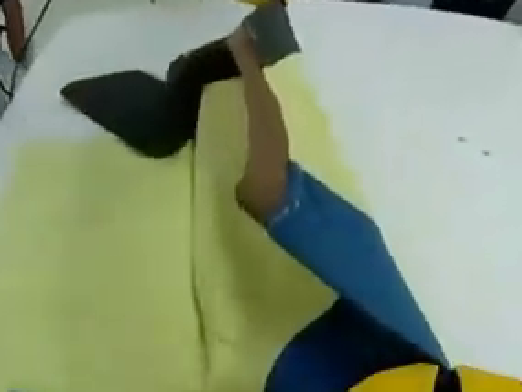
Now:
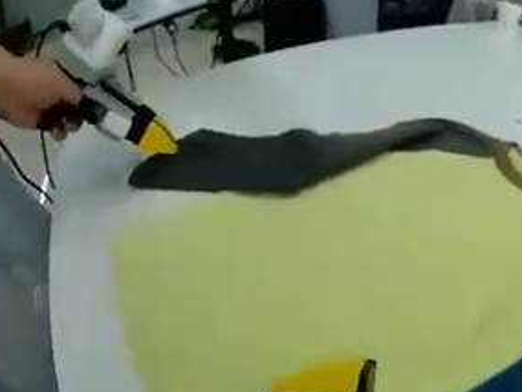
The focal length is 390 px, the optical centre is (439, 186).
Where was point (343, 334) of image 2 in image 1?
[119, 294]
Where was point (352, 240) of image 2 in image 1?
[181, 211]
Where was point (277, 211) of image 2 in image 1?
[145, 159]
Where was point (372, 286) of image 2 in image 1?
[166, 262]
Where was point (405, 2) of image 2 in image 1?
out of view
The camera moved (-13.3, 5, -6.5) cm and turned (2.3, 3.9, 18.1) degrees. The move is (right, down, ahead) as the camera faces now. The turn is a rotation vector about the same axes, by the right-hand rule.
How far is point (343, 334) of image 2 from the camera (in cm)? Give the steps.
In image 1: (119, 294)
Lens distortion: too large to triangulate
Estimated depth ≈ 23.6 cm
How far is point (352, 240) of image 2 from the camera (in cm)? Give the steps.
In image 1: (181, 211)
Lens distortion: too large to triangulate
Estimated depth ≈ 30.6 cm
